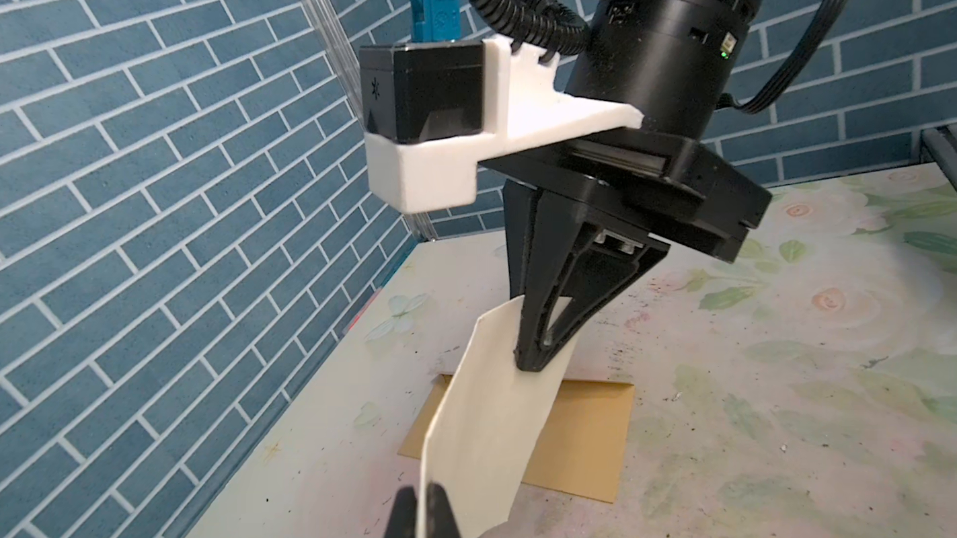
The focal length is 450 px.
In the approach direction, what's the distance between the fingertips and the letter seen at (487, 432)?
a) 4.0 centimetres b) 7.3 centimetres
b)
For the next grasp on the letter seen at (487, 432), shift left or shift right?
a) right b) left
a)
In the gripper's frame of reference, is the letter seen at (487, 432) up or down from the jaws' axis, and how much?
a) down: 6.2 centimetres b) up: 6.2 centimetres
a)
